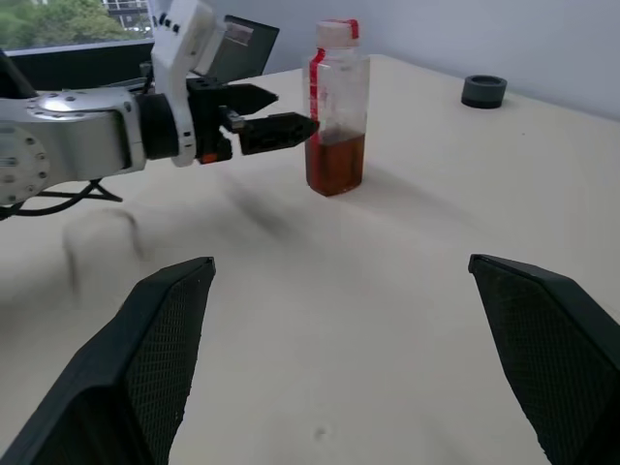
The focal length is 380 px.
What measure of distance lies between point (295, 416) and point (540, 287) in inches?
6.79

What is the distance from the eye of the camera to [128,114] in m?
0.267

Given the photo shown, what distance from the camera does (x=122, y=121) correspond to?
0.876 feet

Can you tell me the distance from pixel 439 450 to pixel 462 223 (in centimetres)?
20.7

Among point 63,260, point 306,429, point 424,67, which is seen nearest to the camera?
point 306,429

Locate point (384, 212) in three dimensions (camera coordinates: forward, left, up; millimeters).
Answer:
(363, -76, 20)

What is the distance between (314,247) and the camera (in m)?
0.328

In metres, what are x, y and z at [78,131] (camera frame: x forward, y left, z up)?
(0.253, 0.151, 0.069)

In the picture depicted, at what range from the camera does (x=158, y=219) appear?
1.206 feet

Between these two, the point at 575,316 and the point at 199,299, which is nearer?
the point at 575,316

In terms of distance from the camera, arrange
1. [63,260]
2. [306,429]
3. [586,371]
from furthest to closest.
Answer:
[63,260] > [306,429] > [586,371]

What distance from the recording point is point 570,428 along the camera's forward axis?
0.066 metres

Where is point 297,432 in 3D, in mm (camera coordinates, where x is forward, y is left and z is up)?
(204, 4, -107)

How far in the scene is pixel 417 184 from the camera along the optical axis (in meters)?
0.400

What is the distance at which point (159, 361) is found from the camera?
0.067m

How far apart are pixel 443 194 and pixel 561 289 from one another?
32.6 cm

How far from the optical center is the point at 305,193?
1.303 feet

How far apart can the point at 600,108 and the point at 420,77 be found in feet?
0.932

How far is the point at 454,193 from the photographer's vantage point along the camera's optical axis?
0.384 m

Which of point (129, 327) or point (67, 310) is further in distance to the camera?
point (67, 310)

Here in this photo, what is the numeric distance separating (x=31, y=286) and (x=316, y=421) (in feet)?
0.826

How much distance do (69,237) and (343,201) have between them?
26.0cm
